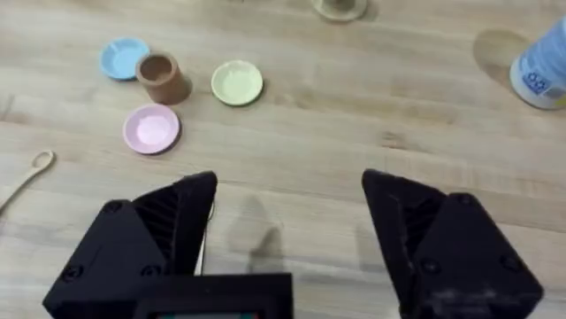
- Please work out how wide the pink plate is.
- 84 mm
- How far is the brown cup at [161, 77] located from the pink plate at [151, 128]?
- 82 mm
- What depth would a depth sensor at the camera report for the pink plate?
- 476 mm
- Tell me how far into the scene the brown cup sits, measured from the camera.
- 493 mm
